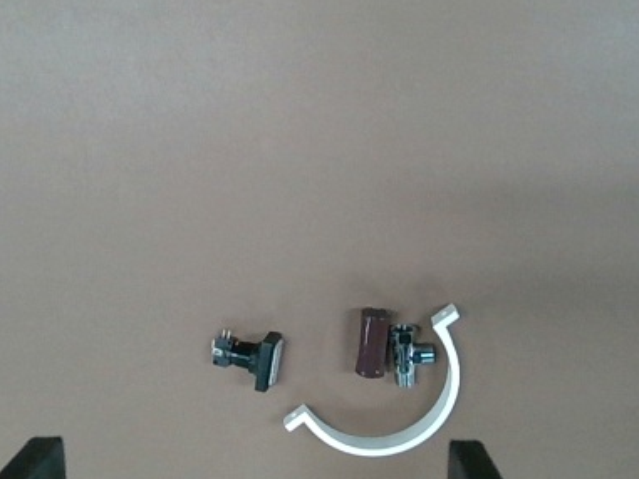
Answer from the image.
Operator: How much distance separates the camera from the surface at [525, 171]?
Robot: 60.0 cm
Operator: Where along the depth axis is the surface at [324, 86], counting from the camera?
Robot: 58.6 cm
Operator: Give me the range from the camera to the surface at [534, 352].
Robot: 63.3 cm
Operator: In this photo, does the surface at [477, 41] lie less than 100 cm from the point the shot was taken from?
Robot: yes
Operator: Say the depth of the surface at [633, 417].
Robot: 64.5 cm
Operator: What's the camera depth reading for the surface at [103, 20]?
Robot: 57.5 cm
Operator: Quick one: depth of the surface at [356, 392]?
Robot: 64.3 cm
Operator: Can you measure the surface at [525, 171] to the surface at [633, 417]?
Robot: 26.9 cm
